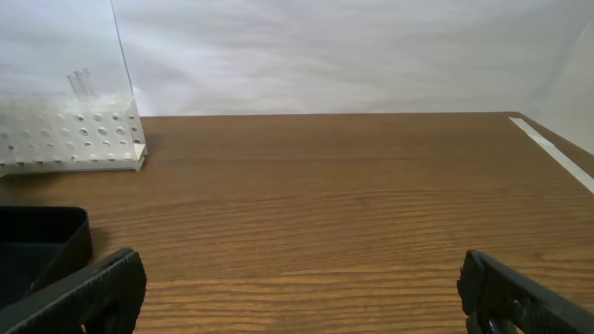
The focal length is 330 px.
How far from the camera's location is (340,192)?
0.424 m

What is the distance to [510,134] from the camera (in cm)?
59.6

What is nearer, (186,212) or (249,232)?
(249,232)

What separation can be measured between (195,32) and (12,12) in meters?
0.267

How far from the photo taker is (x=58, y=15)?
0.510 meters

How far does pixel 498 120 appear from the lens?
25.60 inches

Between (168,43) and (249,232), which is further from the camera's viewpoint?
(168,43)

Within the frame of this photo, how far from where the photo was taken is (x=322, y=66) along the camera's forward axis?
0.593 m

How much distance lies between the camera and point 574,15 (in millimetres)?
593

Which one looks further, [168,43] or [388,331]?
[168,43]

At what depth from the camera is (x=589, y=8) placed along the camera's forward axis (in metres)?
0.590

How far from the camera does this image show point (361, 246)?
1.124 ft

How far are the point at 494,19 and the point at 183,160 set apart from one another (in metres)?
0.589

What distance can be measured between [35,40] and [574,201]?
0.825m

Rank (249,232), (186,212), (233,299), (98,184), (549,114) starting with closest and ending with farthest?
1. (233,299)
2. (249,232)
3. (186,212)
4. (98,184)
5. (549,114)

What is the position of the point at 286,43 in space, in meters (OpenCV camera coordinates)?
(-0.018, -0.213, 0.565)

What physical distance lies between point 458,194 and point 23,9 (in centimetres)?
68.9

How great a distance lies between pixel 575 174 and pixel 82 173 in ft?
2.326

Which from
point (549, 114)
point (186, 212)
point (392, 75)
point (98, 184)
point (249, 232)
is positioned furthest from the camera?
point (549, 114)

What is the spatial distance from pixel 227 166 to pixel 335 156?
0.162m

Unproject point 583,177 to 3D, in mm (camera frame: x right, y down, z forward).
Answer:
(423, 16, 474)

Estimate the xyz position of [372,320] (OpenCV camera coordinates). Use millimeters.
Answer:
(63, 128, 271)

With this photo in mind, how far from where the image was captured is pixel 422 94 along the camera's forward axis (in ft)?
2.116
